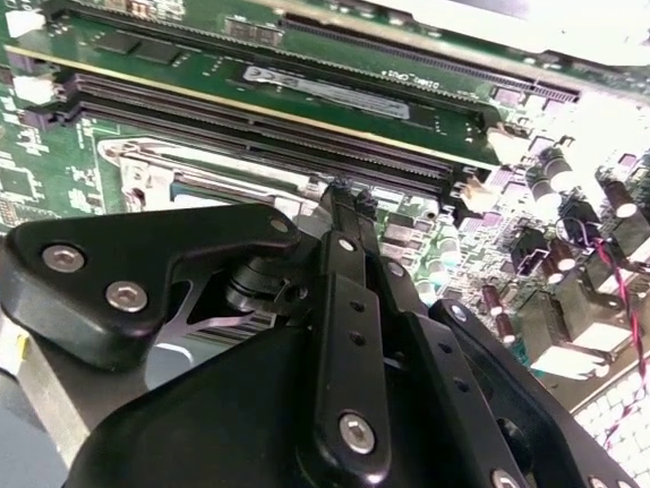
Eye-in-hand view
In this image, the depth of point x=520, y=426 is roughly 3.8 inches.
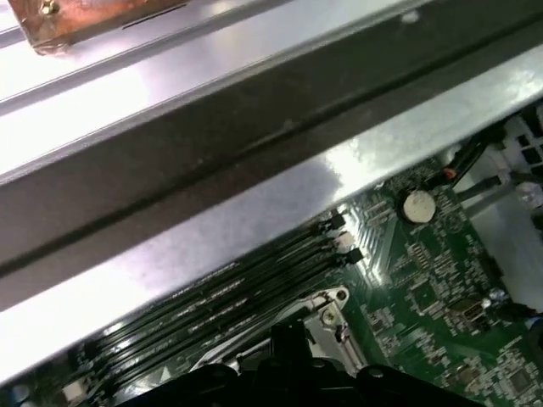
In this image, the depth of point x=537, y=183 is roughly 8.7 inches.
